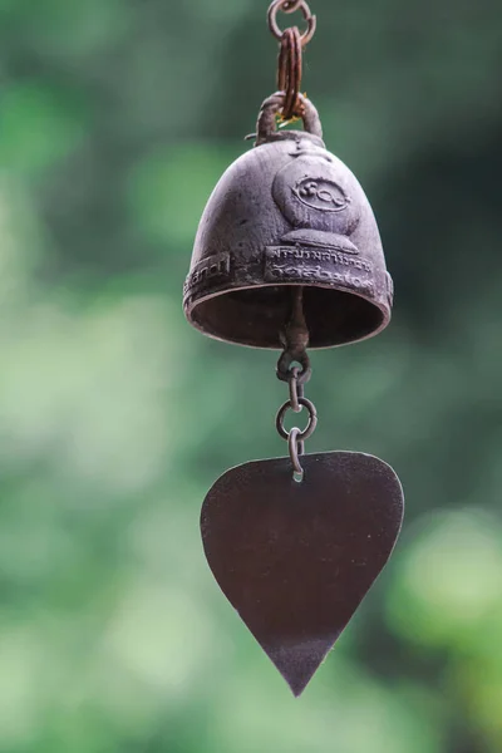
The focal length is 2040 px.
Question: Check whether the width of the heart-shaped pendant at column 301, row 550 is under 95 mm. (Y/N)
Answer: Y

Question: What's the minimum gripper opening that fits around the wire loop at column 290, row 72 (mm)? Number only.
Answer: 7

Question: The metal chain at column 296, row 382, the wire loop at column 290, row 72: bigger?
Answer: metal chain

